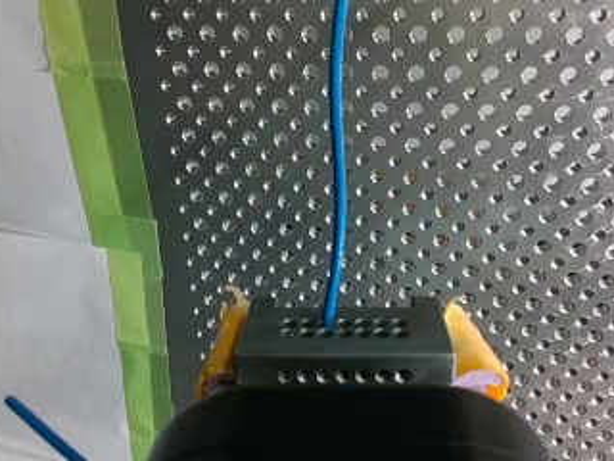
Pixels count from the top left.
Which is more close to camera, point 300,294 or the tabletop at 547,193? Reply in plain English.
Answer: Of point 300,294 and the tabletop at 547,193, the shallower in depth is the tabletop at 547,193.
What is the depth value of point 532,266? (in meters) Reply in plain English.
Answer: From where the picture was taken, point 532,266 is about 0.350 m away.
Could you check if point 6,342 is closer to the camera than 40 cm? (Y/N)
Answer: N
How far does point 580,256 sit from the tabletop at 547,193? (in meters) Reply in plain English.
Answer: The real-world distance between the tabletop at 547,193 and point 580,256 is approximately 0.046 m.
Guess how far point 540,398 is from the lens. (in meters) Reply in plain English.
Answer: Looking through the camera, point 540,398 is about 0.388 m away.
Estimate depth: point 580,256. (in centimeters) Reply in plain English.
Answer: Along the camera's viewing axis, point 580,256 is 34.1 cm out.
